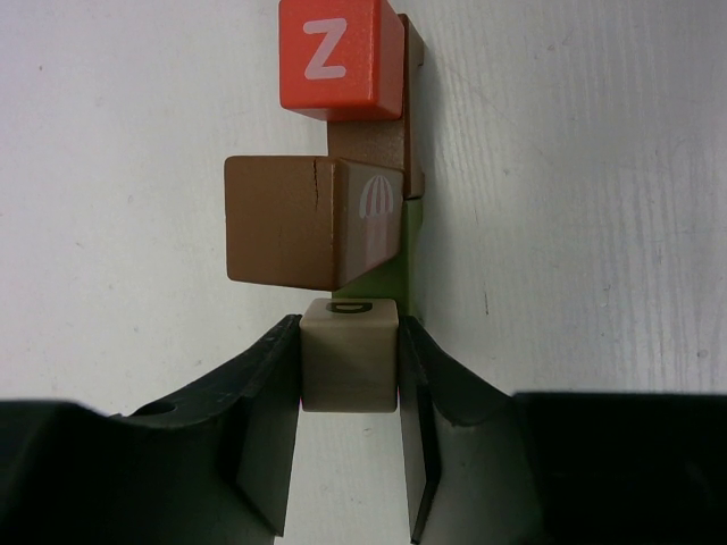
Need to know if point [629, 166] is further from the camera than point [9, 254].
a. Yes
b. No

b

How far off is point [359, 260] from whoever took this picture?
a. 114 millimeters
b. 60 millimeters

a

Give me the range from the camera to point [607, 248].
a. 84 millimeters
b. 170 millimeters

b

Which one is more in the foreground, point [383, 86] or point [166, 298]?
a. point [383, 86]
b. point [166, 298]

a

